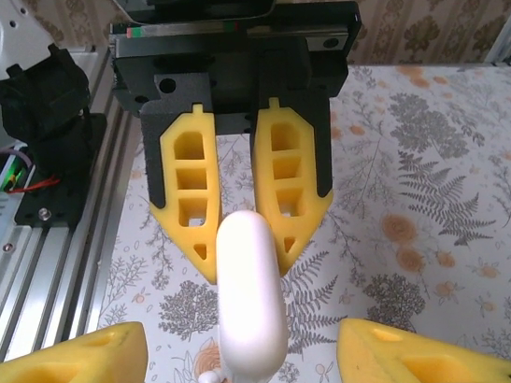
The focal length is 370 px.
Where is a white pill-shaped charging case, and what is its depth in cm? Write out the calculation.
Location: (252, 320)
Edges: (218, 300), (283, 298)
Apparent span = √((283 − 218)² + (300 − 298)²) = 65 px
Physical span ≈ 2.0 cm
Depth = focal length × physical span / apparent span = 370 × 2.0 / 65 = 11.4 cm
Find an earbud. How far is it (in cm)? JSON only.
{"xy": [211, 378], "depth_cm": 30.0}
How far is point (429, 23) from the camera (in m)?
0.682
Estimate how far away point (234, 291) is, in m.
0.113
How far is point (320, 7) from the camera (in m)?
0.137
